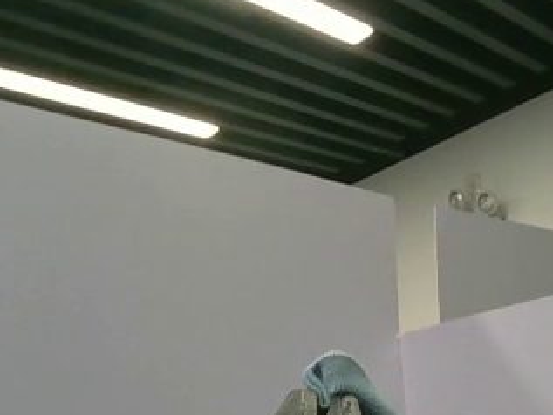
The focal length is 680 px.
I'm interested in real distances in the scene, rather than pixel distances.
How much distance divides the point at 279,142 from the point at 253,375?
7.066 feet

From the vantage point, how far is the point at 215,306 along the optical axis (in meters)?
1.048

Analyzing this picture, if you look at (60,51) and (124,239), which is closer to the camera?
(124,239)

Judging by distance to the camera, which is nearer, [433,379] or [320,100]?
[433,379]

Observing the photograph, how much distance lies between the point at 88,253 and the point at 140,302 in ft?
0.319

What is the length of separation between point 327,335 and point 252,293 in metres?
0.162

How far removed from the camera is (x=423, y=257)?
3.033 metres

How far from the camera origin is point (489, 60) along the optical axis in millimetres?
2570

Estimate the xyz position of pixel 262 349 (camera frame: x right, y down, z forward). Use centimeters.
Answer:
(-2.1, 22.6, 107.4)

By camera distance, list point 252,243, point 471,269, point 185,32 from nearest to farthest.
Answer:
point 252,243 → point 471,269 → point 185,32

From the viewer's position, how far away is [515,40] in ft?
8.008

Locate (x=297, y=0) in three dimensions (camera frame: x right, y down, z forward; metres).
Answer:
(0.071, -0.617, 2.146)

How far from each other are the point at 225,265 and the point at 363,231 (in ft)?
1.039

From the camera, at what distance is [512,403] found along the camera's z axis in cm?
103.0

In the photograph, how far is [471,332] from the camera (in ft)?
3.677

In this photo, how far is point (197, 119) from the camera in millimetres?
2899

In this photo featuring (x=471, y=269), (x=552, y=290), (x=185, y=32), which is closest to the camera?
(x=471, y=269)

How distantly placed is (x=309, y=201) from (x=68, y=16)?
1427mm

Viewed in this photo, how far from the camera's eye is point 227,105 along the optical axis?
2825 mm

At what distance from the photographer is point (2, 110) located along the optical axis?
0.952 meters

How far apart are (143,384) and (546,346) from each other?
0.601 metres

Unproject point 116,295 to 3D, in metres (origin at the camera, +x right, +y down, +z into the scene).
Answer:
(-0.220, 0.124, 0.965)

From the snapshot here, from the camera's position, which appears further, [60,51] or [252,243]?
[60,51]
